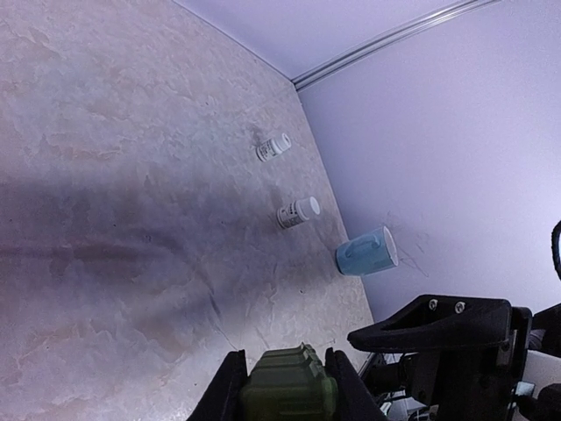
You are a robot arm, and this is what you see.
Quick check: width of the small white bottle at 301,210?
1.2 inches
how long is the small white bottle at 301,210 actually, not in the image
2.5 inches
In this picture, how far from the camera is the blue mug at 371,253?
22.1 inches
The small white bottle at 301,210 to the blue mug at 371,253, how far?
7.6 inches
